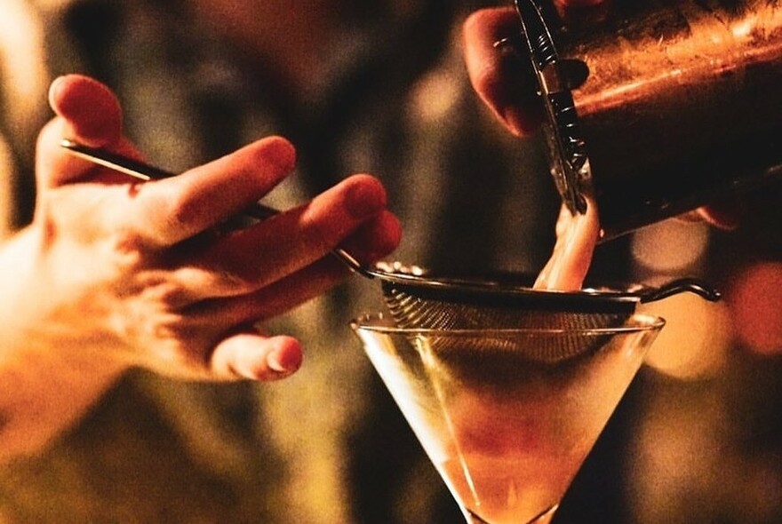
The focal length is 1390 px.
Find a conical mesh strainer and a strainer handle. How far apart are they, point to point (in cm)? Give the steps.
Conical mesh strainer: at (474, 291), depth ≈ 45.1 cm
Strainer handle: at (161, 173), depth ≈ 48.1 cm
Gap in the image plane ≈ 11.4 cm
Depth gap = 48.1 - 45.1 = 3.0 cm
Straight-line distance = √(gap in the image plane² + depth gap²) = √(11.4² + 3.0²) = 11.8 cm
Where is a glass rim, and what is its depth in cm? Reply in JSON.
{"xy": [393, 329], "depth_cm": 44.4}
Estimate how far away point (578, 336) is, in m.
0.44
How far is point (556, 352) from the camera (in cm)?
43.8
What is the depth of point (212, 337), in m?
0.52
